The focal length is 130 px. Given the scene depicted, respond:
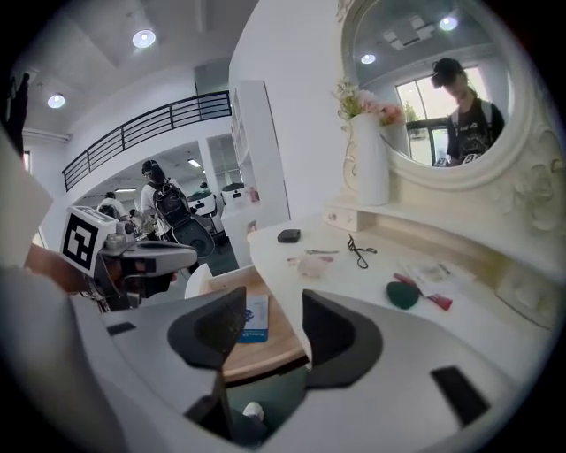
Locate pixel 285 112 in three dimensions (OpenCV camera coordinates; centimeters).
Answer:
(5.7, -76.8, 74.5)

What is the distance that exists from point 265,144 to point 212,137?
2416 mm

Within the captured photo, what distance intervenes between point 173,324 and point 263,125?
1.262 m

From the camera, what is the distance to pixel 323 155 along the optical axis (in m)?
0.582

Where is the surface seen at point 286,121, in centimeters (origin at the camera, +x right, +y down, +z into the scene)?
(6.9, -70.8, 76.9)

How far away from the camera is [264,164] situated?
3.422 ft

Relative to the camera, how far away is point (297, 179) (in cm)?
91.1

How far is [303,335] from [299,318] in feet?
0.095

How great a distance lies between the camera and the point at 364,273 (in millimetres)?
224

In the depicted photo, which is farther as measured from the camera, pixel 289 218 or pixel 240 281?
pixel 289 218

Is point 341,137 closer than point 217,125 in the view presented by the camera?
Yes

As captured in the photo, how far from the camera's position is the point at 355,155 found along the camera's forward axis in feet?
1.308

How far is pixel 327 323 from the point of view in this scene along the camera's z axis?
0.063m

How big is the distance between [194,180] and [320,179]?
11.534 feet

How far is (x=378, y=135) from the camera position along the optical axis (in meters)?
0.250

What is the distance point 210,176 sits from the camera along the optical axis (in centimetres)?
273.5

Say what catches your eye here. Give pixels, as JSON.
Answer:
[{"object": "drawer", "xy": [266, 354]}]

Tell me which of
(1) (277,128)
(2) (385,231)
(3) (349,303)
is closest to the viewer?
(3) (349,303)
